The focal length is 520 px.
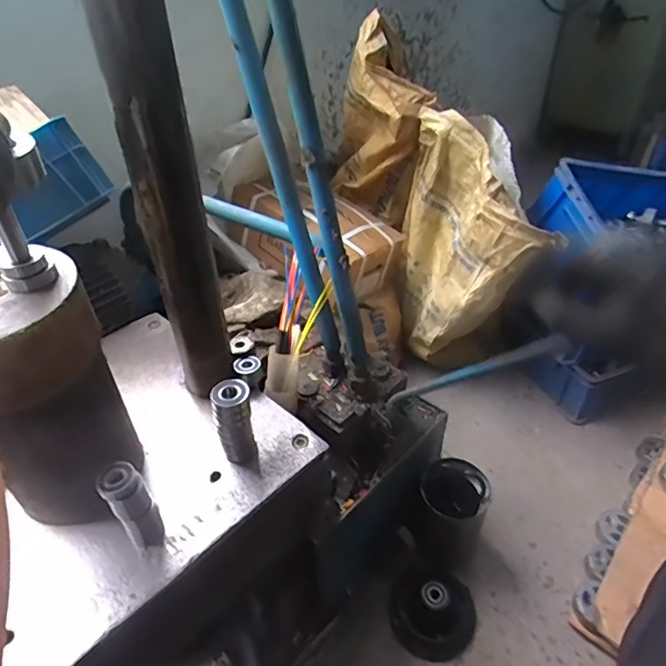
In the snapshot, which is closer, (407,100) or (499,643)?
(499,643)

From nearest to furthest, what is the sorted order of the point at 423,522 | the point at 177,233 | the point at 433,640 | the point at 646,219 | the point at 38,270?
the point at 38,270
the point at 177,233
the point at 433,640
the point at 423,522
the point at 646,219

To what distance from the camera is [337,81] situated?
57.14 inches

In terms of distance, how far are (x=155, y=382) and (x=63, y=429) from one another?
0.248 meters

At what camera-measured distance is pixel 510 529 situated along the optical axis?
40.07 inches

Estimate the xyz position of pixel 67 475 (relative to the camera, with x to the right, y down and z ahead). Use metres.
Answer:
(-0.251, 0.134, 0.489)

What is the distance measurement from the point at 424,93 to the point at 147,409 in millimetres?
809

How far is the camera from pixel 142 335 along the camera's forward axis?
0.775 meters

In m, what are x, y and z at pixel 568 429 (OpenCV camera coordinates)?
(0.558, 0.229, 1.228)

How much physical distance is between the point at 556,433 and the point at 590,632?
44.5 centimetres

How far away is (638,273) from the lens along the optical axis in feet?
1.128

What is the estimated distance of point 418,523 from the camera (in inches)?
38.48

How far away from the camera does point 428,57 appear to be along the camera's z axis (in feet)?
5.787

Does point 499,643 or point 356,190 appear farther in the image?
point 356,190

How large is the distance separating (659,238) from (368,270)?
2.078ft

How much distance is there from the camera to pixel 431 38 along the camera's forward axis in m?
1.739

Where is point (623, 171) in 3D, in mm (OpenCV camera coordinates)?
(671, -373, 1197)

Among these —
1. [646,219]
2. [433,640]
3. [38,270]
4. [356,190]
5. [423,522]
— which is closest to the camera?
[38,270]

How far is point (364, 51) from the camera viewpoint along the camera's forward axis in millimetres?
1079

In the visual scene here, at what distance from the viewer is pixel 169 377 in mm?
712

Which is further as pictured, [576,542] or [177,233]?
[576,542]

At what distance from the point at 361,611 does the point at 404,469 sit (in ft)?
0.822

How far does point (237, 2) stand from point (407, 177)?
0.797m
